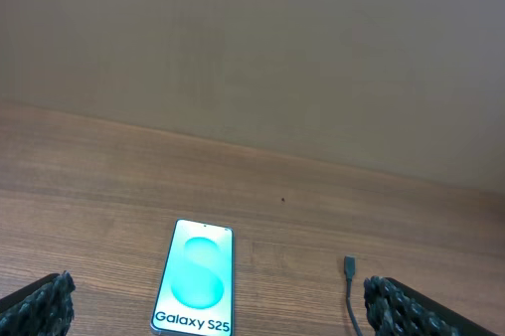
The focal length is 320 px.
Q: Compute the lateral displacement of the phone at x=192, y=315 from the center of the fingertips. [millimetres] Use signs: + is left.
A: 28
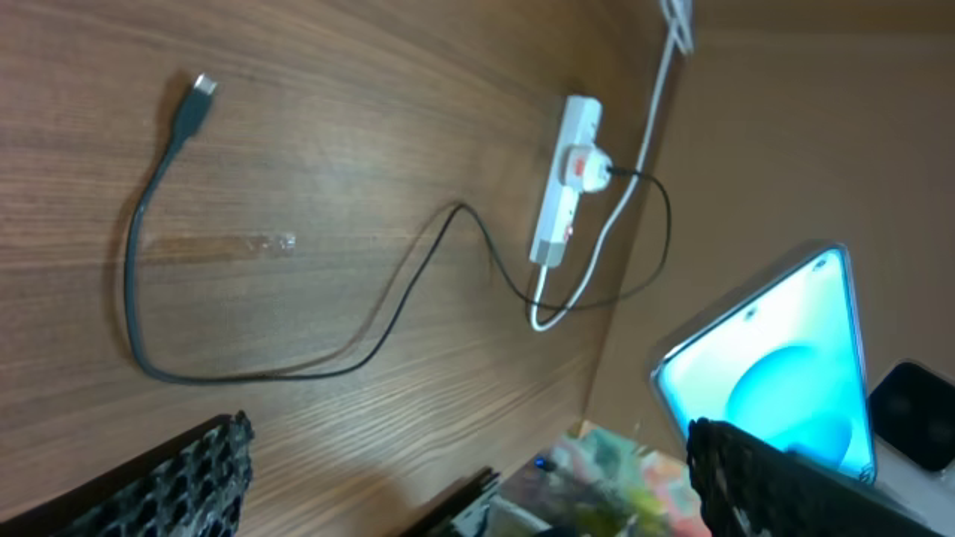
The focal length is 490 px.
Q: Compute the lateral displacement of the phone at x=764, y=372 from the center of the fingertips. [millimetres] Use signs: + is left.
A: -99
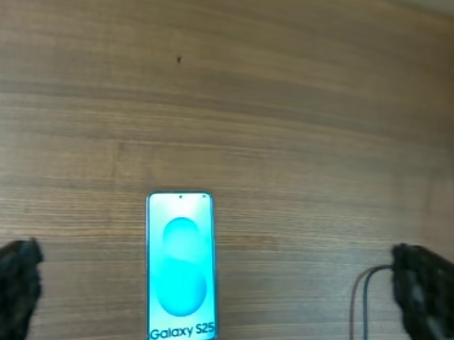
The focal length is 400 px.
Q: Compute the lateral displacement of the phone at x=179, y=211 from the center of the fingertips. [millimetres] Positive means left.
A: 45
